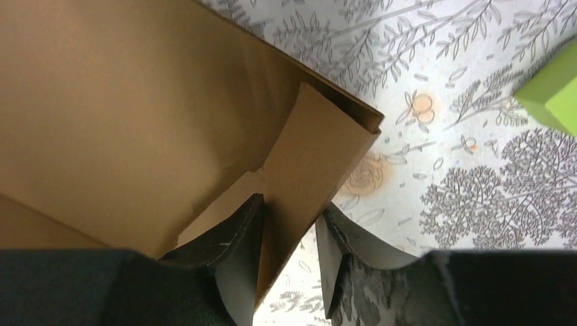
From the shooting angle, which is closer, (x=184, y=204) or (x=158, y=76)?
(x=158, y=76)

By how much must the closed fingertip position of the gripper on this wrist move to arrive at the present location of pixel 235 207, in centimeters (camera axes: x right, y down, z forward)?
(-3.3, 0.6, 2.6)

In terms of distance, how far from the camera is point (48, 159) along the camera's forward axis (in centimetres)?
18.1

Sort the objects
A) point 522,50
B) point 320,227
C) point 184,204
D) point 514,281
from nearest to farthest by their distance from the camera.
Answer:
point 514,281 < point 320,227 < point 522,50 < point 184,204

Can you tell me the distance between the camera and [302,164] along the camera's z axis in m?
0.14

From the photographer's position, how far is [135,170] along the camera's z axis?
18.1 cm

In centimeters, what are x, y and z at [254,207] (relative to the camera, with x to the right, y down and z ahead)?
(-1.5, 1.7, 12.1)

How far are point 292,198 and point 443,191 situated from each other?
0.326ft

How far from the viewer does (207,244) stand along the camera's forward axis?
8.3 cm

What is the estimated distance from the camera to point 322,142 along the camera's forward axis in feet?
0.43

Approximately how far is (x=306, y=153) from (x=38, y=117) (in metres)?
0.16

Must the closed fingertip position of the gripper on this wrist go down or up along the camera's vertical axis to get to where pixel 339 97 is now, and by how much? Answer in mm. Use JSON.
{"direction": "up", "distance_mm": 54}

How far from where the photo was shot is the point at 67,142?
17.6cm

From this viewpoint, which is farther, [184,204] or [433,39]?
[184,204]

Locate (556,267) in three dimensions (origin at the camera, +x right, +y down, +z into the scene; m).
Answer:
(0.029, 0.011, 0.032)

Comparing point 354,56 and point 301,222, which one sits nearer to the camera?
point 301,222

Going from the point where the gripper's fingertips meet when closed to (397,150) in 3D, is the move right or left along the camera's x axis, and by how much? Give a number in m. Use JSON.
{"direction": "right", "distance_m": 0.062}

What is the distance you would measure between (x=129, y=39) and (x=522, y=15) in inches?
7.66

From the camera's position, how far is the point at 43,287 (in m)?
0.03

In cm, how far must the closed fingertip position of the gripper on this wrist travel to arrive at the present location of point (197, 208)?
7.3

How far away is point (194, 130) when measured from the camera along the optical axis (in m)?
0.17

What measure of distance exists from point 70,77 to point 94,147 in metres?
0.04

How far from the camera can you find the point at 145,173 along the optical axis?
182mm

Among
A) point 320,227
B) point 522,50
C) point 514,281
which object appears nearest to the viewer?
point 514,281

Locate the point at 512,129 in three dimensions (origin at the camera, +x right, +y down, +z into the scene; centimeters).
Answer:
(12.1, -2.0, 15.9)

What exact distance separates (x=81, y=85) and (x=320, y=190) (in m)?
0.14

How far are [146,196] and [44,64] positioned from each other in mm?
91
